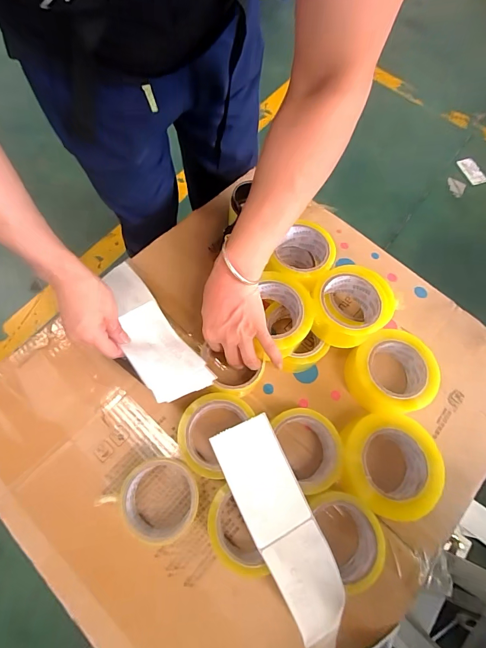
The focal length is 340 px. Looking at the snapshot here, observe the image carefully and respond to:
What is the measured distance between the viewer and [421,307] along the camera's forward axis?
0.588m

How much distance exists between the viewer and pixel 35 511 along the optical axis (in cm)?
43.6

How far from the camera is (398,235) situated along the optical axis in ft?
4.246

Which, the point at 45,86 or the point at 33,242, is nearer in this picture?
the point at 33,242

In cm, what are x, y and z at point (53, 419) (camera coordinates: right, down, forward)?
(-26.8, 13.4, 48.2)

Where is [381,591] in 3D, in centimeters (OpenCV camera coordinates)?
(17.3, 33.6, 44.4)

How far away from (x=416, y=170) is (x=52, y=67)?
58.12 inches

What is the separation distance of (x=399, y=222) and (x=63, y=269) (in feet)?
4.188

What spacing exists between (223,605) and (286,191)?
0.483 metres

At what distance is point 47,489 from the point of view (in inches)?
17.59

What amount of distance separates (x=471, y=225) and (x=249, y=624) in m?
1.460

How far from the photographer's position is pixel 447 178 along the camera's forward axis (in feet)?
4.637

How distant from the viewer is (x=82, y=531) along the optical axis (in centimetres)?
43.1

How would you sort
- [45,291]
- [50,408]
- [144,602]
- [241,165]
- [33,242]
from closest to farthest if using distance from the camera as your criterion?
[33,242] < [144,602] < [50,408] < [241,165] < [45,291]

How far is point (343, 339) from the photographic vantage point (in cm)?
49.1

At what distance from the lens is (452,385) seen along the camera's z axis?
0.542 metres

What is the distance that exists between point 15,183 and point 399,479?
596 mm

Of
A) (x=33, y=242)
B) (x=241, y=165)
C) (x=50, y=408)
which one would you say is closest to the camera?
(x=33, y=242)

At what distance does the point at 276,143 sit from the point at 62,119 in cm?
32.7

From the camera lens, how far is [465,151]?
1.454 m

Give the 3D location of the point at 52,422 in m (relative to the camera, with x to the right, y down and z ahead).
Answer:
(-0.267, 0.137, 0.481)

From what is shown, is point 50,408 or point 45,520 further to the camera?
point 50,408

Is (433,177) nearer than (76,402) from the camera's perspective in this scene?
No
